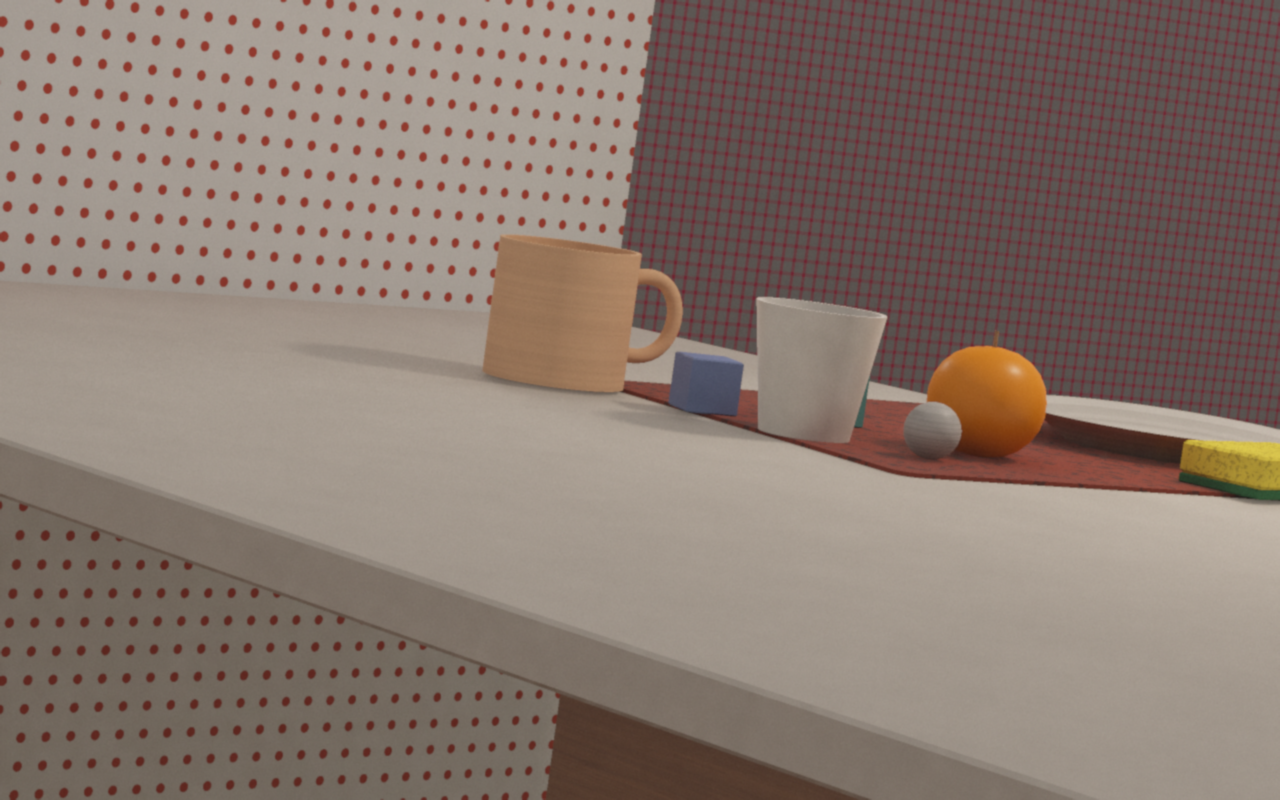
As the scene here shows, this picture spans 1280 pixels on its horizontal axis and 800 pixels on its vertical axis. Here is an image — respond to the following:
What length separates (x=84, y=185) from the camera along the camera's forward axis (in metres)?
2.505

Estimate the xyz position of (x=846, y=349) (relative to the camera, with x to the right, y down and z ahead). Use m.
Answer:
(0.123, -0.030, 2.123)

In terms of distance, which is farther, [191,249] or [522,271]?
[191,249]

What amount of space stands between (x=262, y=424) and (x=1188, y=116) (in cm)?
518.2

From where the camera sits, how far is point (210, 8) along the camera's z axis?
2.550m

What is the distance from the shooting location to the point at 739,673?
1.323 meters

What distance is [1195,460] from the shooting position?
2181 millimetres

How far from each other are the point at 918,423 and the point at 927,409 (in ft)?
0.034

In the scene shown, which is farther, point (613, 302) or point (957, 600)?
point (613, 302)

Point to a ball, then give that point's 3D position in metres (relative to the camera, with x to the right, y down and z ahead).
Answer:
(932, 430), at (0.172, 0.018, 2.101)

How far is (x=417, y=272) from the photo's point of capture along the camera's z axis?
8.906ft

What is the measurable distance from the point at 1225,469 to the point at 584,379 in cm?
40.1

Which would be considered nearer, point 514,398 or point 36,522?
point 514,398

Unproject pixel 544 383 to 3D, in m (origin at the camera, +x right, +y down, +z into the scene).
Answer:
(-0.060, -0.010, 2.239)

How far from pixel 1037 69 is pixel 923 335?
1.779ft

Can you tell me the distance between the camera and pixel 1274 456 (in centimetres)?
215.9

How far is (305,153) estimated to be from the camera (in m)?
2.627

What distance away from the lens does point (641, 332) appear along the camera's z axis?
2.775 metres

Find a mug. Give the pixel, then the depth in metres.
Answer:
[570,313], 2.235 metres
